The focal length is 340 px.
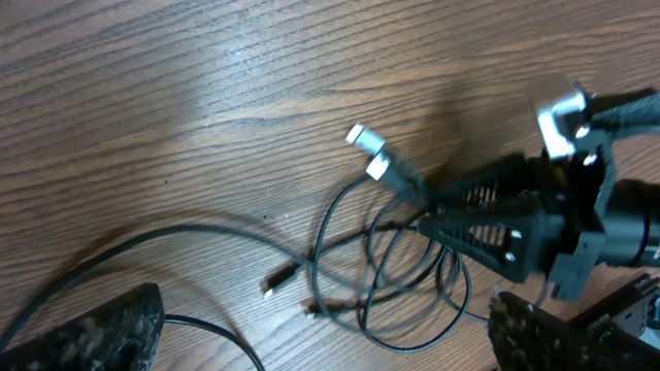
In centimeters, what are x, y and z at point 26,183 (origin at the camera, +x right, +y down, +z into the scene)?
(-17.8, -0.1, 19.3)

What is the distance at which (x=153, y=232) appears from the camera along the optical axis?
0.23m

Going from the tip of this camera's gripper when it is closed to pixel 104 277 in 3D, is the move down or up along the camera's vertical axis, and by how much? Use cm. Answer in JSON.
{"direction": "down", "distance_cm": 2.7}

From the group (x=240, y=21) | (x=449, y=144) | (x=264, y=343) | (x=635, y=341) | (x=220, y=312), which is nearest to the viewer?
(x=240, y=21)

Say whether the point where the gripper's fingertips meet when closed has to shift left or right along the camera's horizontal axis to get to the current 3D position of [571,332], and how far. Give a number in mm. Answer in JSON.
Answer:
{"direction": "right", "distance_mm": 51}

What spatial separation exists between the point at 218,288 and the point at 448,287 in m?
0.23

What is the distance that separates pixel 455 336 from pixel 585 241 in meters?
0.22

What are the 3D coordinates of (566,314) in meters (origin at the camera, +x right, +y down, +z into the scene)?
(0.316, 0.173, 0.445)

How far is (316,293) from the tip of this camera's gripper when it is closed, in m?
0.20

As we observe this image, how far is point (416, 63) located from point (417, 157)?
78mm

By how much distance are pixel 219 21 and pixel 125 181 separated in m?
0.12

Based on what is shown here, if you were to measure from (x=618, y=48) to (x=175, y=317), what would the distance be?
0.51 m

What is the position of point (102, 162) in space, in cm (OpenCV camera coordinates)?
(-14.1, -1.5, 20.5)

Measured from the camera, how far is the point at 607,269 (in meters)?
0.46

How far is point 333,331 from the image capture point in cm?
30.3

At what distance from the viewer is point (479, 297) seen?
36.8cm

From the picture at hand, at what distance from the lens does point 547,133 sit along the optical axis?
196 mm

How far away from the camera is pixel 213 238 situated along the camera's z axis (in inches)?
9.54

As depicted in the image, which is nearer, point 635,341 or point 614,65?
point 614,65

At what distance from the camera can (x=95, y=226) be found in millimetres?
212

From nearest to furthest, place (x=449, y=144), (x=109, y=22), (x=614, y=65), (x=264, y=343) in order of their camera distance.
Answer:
(x=109, y=22)
(x=264, y=343)
(x=449, y=144)
(x=614, y=65)

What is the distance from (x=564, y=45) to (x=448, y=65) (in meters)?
0.15

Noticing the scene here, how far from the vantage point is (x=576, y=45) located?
337 millimetres

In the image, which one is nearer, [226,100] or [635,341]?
[226,100]

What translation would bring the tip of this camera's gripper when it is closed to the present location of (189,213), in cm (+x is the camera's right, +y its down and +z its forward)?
(-9.7, -1.4, 13.7)

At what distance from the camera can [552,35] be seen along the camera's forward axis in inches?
12.66
